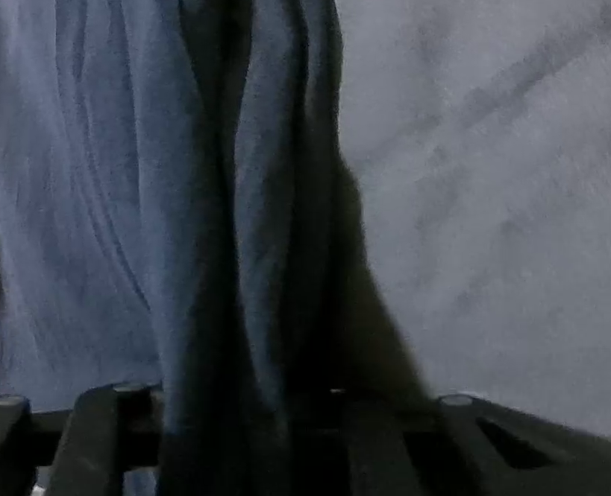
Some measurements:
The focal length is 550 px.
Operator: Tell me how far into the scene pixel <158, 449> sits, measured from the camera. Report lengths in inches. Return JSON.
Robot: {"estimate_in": 3.6}
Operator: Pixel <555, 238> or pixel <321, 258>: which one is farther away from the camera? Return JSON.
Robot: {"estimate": "pixel <321, 258>"}
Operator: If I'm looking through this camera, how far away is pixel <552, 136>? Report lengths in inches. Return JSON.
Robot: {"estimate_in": 3.3}
